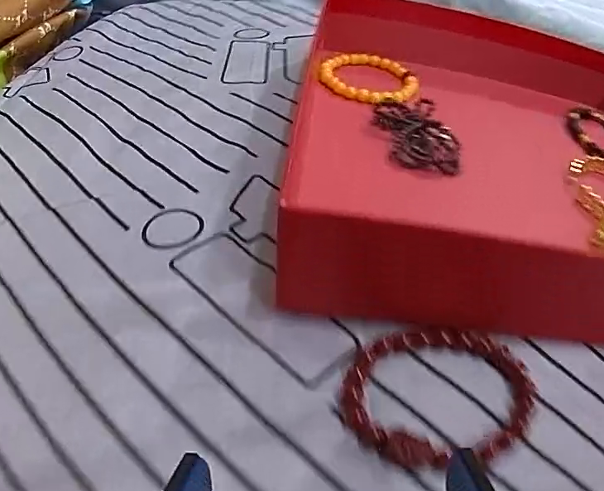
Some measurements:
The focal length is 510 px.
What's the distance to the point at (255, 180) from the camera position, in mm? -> 237 mm
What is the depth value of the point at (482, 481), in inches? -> 3.7 in
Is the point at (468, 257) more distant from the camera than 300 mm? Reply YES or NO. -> NO
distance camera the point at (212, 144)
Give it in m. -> 0.257 m
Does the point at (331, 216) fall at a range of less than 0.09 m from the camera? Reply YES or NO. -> NO
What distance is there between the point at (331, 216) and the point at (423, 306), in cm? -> 5.0 cm
